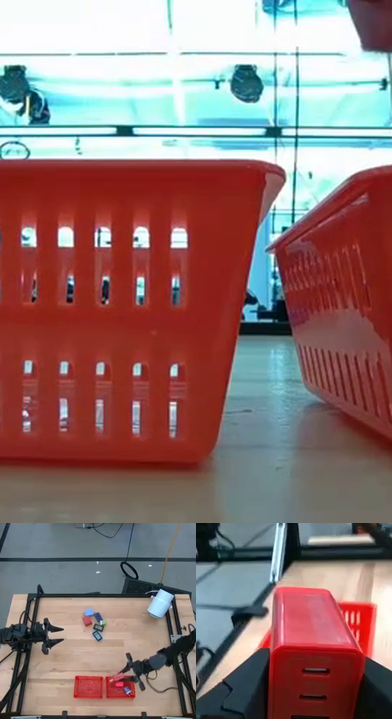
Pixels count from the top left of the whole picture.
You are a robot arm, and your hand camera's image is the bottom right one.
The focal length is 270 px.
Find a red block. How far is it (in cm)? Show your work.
Position in the image: (311, 678)
Endpoints: (269, 672), (361, 677)
Span in pixels = √((361 - 269)² + (677 - 672)²) = 92 px
True span ≈ 2.8 cm
Depth = focal length · true span / span in pixels = 270 · 2.8 / 92 = 8.2 cm
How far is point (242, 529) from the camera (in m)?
3.610
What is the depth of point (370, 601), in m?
0.436
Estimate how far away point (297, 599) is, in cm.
11.2
